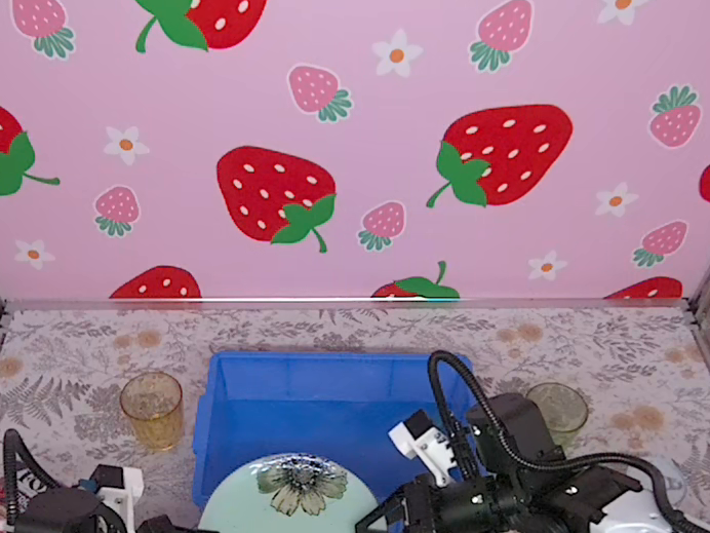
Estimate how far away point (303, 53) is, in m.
0.959
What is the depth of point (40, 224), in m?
1.147
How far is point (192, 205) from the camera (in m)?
1.143
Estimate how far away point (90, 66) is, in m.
0.972
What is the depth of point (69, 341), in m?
1.195
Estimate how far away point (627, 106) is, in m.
1.018
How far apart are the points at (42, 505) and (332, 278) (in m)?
0.729
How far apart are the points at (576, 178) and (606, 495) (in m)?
0.630
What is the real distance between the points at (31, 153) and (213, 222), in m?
0.276
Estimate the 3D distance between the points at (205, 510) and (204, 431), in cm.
18.8
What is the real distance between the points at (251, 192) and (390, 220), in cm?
21.8
